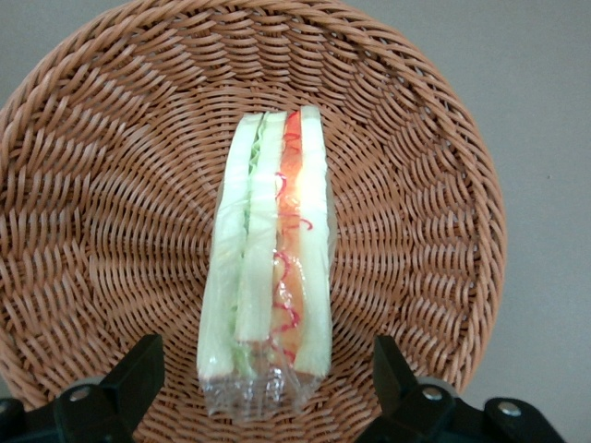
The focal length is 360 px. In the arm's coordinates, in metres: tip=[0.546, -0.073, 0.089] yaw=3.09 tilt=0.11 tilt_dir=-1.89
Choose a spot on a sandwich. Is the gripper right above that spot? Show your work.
Sandwich: pixel (269, 258)
Going straight down, the gripper lands at: (271, 340)
Offset right in the image ≈ 0.001 m
Offset up in the image ≈ 0.041 m
Image right, in the arm's axes = (cos(yaw), sin(yaw)) = (cos(3.09), sin(3.09)) = (-0.999, 0.052)
Image up, in the arm's axes = (-sin(yaw), cos(yaw)) = (-0.052, -0.999)
Move = offset right * image right + offset up * image up = 0.001 * (-0.999, 0.052) + 0.041 * (-0.052, -0.999) = (-0.003, -0.041) m
Goal = tip + move = (0.546, -0.073) + (-0.003, -0.041) = (0.543, -0.114) m
Distance to move = sqrt((-0.003)^2 + (-0.041)^2) = 0.041 m
Lined up (within 0.02 m)? 0.041 >= 0.02, so no
